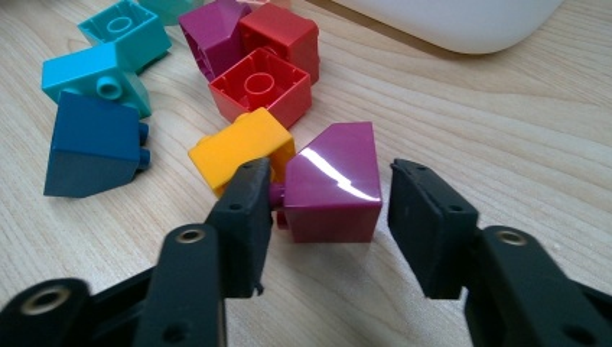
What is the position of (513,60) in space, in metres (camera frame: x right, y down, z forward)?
(0.106, -0.058, 0.159)

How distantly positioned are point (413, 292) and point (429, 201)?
0.155 feet

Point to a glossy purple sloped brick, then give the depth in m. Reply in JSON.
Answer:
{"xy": [335, 182], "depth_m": 0.087}

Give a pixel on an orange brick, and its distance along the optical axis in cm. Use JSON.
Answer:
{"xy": [240, 149], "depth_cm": 9.6}

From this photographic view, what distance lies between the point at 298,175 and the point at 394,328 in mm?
59

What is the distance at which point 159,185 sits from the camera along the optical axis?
13.6cm

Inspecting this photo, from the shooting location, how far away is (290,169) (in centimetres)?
9.2

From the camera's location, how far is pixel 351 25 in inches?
7.27

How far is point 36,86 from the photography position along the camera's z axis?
0.178 m

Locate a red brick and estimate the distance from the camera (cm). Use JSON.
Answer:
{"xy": [263, 81], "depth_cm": 13.8}

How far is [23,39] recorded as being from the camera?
0.204 meters

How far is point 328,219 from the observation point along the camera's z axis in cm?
8.8

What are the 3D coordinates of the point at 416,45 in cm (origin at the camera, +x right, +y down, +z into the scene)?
(6.1, -7.0, 17.1)

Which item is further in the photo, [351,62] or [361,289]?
[351,62]

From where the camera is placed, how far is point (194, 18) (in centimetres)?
14.5

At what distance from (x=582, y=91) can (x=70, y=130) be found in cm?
22.1

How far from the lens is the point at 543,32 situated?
6.64 inches

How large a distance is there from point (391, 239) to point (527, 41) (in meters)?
0.138

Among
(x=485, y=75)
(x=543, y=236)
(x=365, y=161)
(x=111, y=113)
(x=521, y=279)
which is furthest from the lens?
(x=485, y=75)

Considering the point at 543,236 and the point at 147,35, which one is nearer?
the point at 543,236
